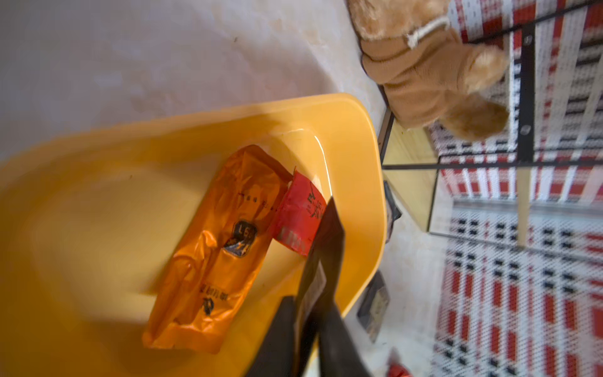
Input: which one closer to gripper, the orange tea bag @ column 216, row 261 or the shallow yellow plastic tub @ column 101, row 195?
Output: The orange tea bag.
